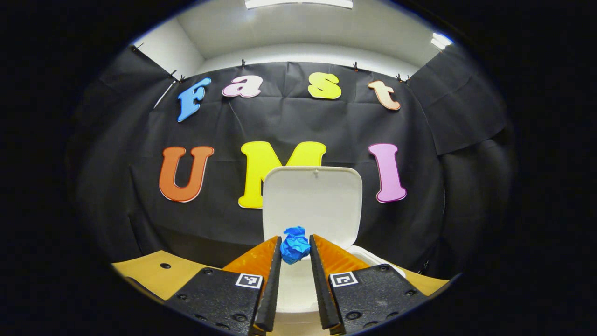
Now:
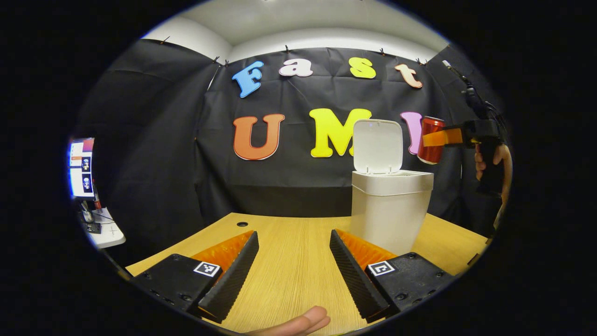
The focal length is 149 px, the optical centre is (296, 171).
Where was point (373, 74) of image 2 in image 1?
[337, 94]
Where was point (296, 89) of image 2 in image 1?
[234, 114]
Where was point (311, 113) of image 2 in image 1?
[244, 147]
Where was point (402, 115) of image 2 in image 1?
[370, 148]
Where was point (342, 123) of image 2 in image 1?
[283, 162]
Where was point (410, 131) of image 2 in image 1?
[380, 171]
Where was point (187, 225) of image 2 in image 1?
[128, 255]
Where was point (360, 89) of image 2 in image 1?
[316, 114]
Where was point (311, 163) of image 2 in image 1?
[239, 214]
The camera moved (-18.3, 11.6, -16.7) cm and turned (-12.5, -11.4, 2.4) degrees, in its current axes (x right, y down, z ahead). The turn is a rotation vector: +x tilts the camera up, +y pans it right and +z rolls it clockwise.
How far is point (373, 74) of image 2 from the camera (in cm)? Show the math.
Same point in image 1: (337, 94)
Lens distortion: too large to triangulate
Estimated depth ≈ 70.7 cm
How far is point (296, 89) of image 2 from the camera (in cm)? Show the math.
Same point in image 1: (234, 114)
Lens distortion: too large to triangulate
Estimated depth ≈ 73.9 cm
